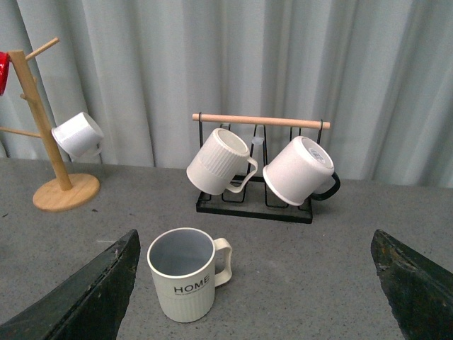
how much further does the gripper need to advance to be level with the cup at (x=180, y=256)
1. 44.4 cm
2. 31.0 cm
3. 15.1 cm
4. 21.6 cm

4

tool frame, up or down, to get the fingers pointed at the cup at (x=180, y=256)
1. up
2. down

2

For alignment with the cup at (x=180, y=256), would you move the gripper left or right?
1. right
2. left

2

